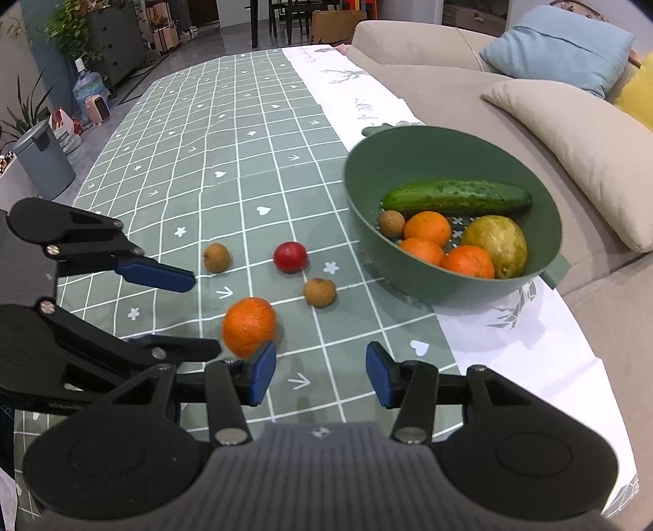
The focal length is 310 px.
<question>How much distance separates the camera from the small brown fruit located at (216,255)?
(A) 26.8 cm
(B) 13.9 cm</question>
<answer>(A) 26.8 cm</answer>
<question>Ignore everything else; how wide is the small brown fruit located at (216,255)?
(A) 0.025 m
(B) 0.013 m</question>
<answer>(A) 0.025 m</answer>
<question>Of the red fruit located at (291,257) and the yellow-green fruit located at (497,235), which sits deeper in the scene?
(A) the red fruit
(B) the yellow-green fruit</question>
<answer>(A) the red fruit</answer>
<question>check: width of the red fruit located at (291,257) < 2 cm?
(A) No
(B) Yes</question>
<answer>(A) No</answer>
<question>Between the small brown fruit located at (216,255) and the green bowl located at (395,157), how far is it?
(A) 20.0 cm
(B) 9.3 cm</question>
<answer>(A) 20.0 cm</answer>
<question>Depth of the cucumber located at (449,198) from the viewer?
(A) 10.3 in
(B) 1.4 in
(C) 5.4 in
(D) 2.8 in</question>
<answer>(A) 10.3 in</answer>
